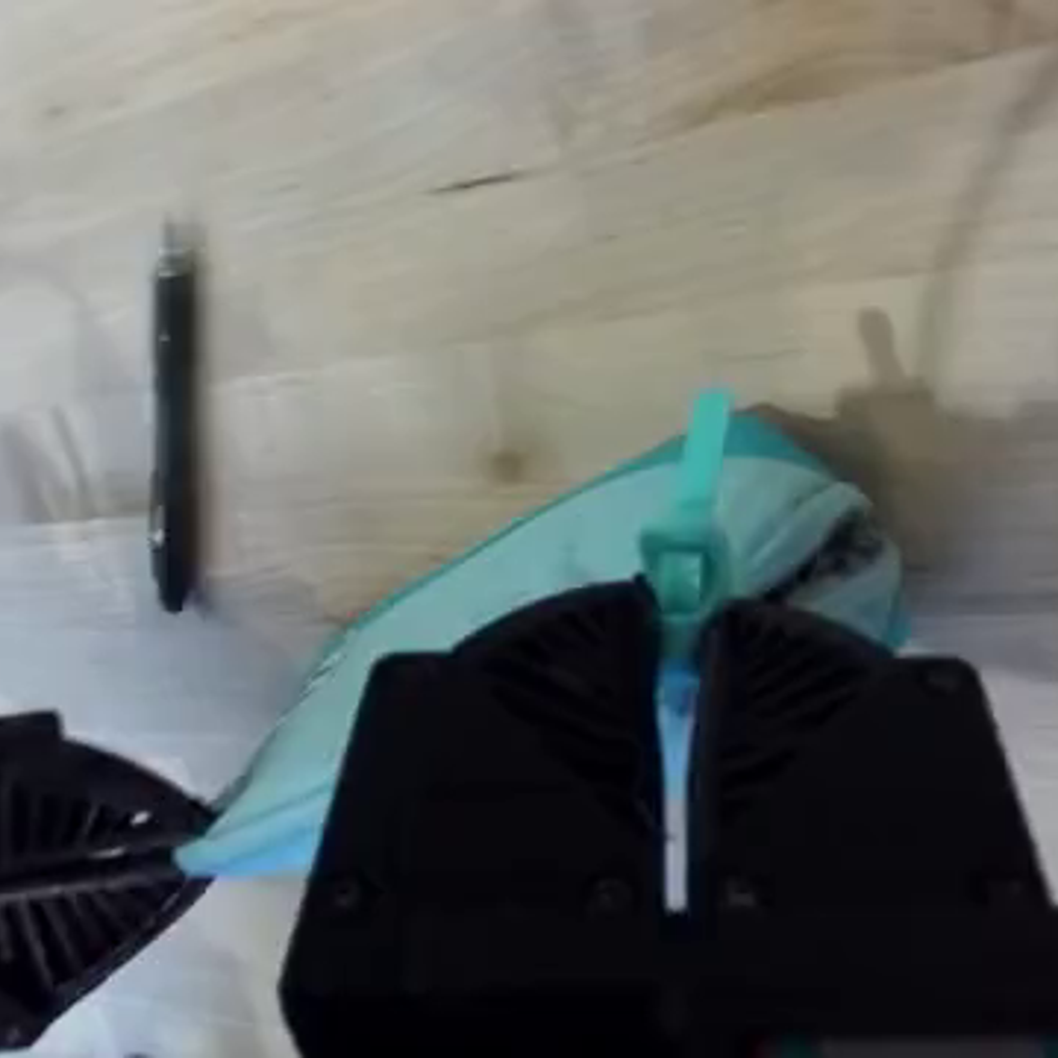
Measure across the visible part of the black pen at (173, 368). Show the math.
Real size ~ 14.4 cm
Edge pixels: (173, 221), (173, 612)
Size in pixels = 612 - 221 = 391 px
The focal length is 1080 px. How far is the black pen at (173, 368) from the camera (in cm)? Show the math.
Depth = focal length * real size / size in pixels = 1080 * 14.4 / 391 = 39.8 cm
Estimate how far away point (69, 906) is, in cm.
29.8
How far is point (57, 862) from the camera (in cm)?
29.7
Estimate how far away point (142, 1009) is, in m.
0.502
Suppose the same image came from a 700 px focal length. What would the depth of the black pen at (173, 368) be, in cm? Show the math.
Depth = focal length * real size / size in pixels = 700 * 14.4 / 391 = 25.8 cm
